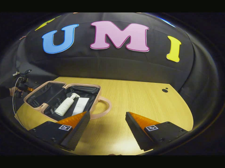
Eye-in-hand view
<question>What is the distance between the camera and the pump bottle at <65, 106>? Use millimetres. Leave out the unit.</question>
<answer>278</answer>
<question>How far back from the lens is the looped handle at <106, 105>? Use millimetres. Leave out the unit.</question>
<answer>345</answer>
<question>What depth would a depth sensor at the camera report for pixel <58, 45>? Use millimetres. Leave out the unit.</question>
<answer>340</answer>
<question>Please tell me the depth of the wooden table at <138, 98> as seen from the camera. Use millimetres. Leave out the unit.</question>
<answer>409</answer>
<question>In terms of distance to the camera, which is greater: pixel <122, 56> or the pale flat box at <80, 105>?</question>
<answer>pixel <122, 56></answer>
<question>Can you tell how far pixel <158, 113> is from the camera? Use millimetres. Leave out the unit.</question>
<answer>303</answer>
<question>Which of pixel <68, 54> and pixel <132, 116> is at the front, depth-wise?</question>
<answer>pixel <132, 116></answer>
